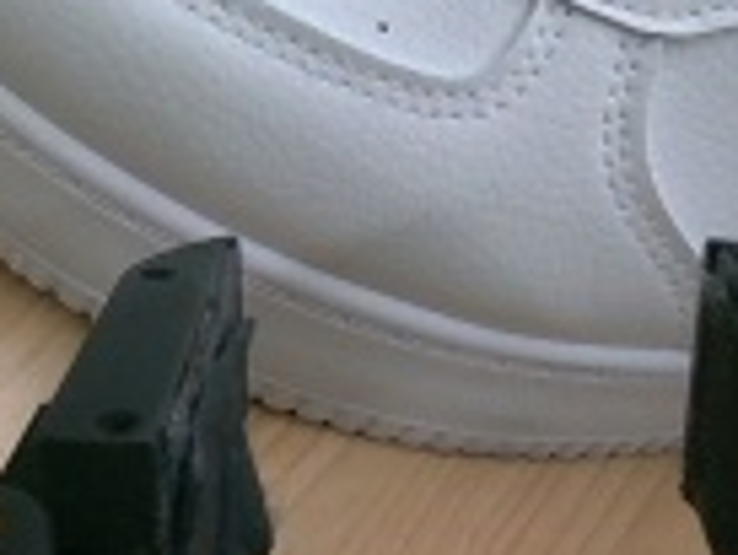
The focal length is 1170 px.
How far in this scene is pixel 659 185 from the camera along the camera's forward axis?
147 millimetres

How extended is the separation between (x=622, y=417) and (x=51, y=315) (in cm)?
8.4

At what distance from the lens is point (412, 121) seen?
14.0cm

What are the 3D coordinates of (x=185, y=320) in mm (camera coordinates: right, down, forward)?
(-14, 3, 90)

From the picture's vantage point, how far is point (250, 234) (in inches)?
5.79

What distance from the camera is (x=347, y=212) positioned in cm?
14.3

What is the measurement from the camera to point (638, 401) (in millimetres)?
169

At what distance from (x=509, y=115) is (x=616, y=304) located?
0.099 ft

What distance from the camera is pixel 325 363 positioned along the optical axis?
160 millimetres

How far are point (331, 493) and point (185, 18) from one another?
0.230ft

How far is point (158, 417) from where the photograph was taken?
77 millimetres

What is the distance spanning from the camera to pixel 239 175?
14.1 cm

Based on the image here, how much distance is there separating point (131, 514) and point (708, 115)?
0.10 meters

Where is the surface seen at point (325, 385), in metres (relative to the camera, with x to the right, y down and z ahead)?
(-0.006, 0.015, 0.164)

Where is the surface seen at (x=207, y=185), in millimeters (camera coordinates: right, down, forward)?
(-20, -11, 143)

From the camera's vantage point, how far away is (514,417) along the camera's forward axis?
0.17 meters

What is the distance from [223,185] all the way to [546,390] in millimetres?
55

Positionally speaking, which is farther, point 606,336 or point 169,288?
point 606,336
